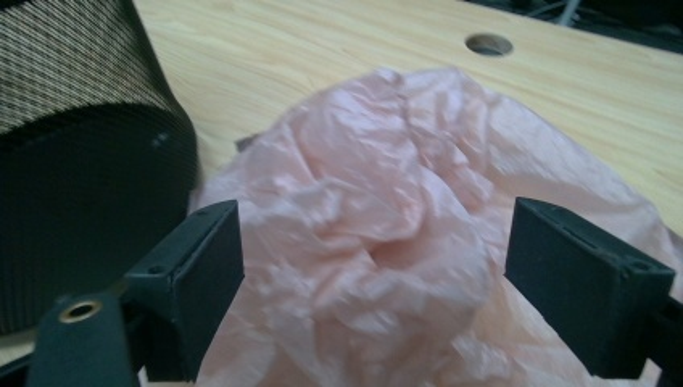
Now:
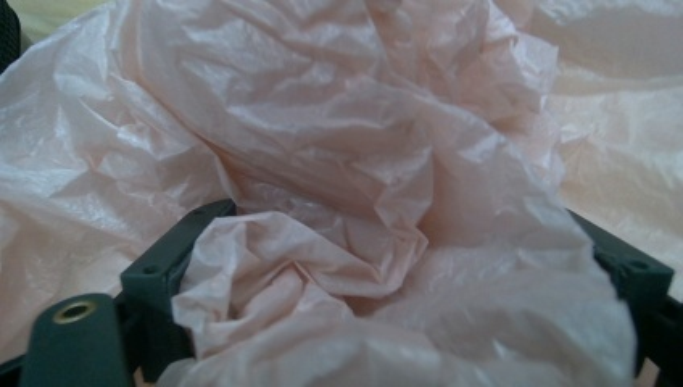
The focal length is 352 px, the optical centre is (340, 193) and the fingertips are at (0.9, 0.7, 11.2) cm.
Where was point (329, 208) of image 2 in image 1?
[379, 265]
